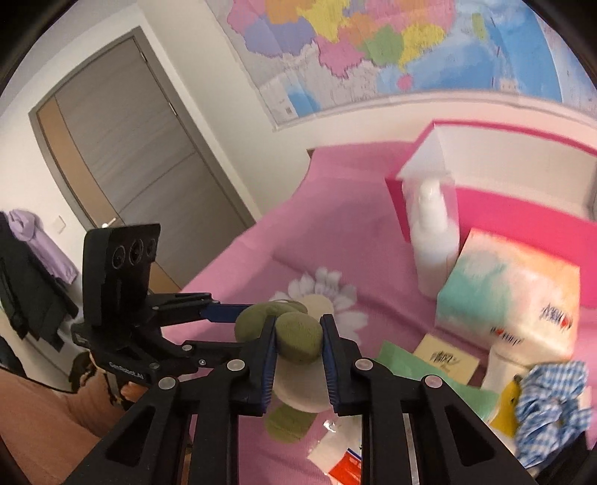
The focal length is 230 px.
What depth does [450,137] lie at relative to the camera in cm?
25.3

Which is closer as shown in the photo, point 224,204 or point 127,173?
point 127,173

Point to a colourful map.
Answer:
(391, 49)

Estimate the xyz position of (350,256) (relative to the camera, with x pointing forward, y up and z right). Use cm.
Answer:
(29.6, 0.8, 6.6)

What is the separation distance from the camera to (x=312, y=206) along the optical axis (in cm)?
44.5

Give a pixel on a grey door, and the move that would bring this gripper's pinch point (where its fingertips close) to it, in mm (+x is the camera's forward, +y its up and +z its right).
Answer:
[142, 156], offset (862, 644, -910)

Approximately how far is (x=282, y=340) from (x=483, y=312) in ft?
0.439

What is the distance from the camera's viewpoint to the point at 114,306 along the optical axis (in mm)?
133

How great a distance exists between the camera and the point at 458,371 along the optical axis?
12.1 cm

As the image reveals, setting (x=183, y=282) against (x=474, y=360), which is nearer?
(x=474, y=360)

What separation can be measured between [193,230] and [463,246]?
139.9 cm

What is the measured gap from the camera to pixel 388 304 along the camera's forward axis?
213mm

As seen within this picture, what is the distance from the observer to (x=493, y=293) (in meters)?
0.118

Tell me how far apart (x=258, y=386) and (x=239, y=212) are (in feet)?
4.806

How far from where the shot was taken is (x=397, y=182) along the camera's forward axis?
208mm

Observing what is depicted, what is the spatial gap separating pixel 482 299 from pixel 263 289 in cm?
27.1

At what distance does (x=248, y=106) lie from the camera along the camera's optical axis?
0.693 metres

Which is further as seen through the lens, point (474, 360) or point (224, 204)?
point (224, 204)

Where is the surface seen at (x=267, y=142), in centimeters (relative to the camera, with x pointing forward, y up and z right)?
(79.1, 46.0, -12.5)

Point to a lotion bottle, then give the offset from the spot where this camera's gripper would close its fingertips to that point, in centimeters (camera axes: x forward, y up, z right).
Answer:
(433, 243), offset (3.0, 5.2, 10.4)
